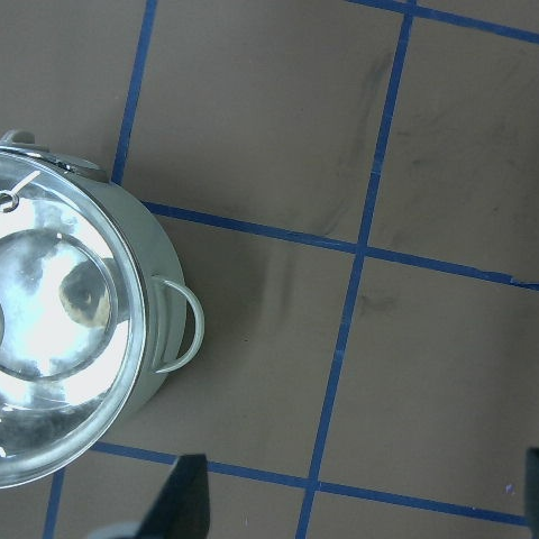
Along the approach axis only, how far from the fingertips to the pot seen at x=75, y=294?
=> 29.2cm
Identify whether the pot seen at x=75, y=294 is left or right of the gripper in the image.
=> Left
